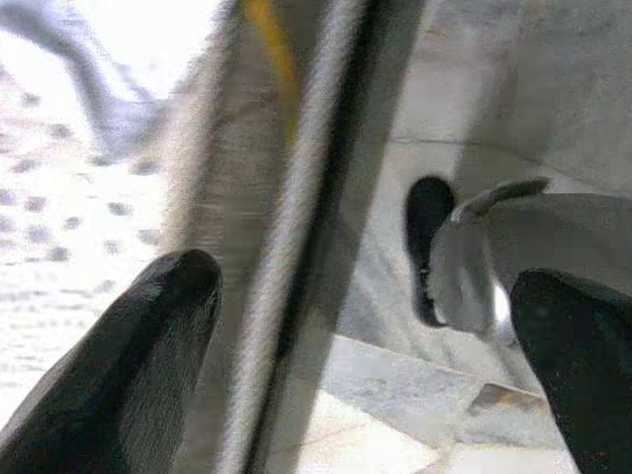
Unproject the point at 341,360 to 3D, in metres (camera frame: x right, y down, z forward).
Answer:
(0.035, 0.173, 0.643)

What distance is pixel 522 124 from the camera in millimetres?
599

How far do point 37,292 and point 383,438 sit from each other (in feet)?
1.828

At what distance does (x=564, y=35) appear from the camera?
1.884 feet

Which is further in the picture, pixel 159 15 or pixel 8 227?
pixel 8 227

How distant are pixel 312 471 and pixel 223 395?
49.2cm

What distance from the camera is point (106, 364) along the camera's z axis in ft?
0.207

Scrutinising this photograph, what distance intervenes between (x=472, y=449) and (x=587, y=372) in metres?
0.660

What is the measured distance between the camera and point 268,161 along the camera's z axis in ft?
0.738

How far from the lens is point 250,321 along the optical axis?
0.256 meters

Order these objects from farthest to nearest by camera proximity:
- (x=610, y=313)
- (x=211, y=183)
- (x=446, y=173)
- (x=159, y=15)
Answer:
(x=446, y=173), (x=211, y=183), (x=159, y=15), (x=610, y=313)

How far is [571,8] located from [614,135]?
169 millimetres

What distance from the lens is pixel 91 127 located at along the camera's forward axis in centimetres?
19.0

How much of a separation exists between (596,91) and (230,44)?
1.852 ft

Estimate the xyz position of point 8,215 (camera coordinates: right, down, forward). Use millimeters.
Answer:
(-136, -9, 212)

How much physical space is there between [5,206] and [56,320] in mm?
55

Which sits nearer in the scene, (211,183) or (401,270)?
(211,183)

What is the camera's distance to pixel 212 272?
100mm

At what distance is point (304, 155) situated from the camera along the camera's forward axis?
254mm

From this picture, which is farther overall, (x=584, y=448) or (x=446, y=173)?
(x=446, y=173)

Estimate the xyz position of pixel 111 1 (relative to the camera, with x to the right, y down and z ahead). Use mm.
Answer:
(-75, -86, 175)

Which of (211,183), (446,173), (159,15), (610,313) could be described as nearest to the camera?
(610,313)

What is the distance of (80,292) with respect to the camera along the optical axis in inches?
8.36
